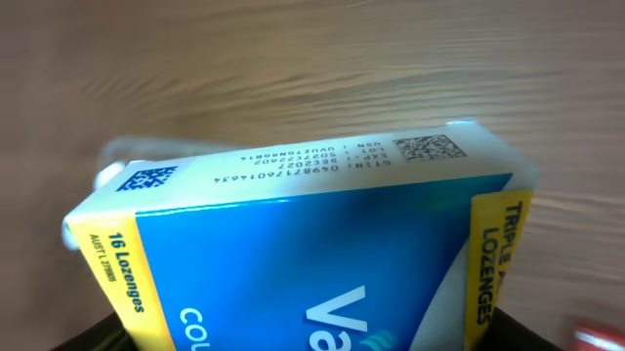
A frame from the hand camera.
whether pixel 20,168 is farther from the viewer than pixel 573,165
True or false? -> true
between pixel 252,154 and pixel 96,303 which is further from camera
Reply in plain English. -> Comparing how far pixel 252,154 and pixel 96,303 are from the camera, the farther is pixel 96,303.
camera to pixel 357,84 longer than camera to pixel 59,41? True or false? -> false
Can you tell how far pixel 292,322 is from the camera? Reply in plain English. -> From where the picture was taken, pixel 292,322 is about 6.5 centimeters away.
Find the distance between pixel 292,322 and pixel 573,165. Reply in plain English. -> The direct distance between pixel 292,322 and pixel 573,165 works out to 34.1 centimeters.
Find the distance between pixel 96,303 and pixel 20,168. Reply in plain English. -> Between pixel 96,303 and pixel 20,168, the distance is 27.9 centimeters.
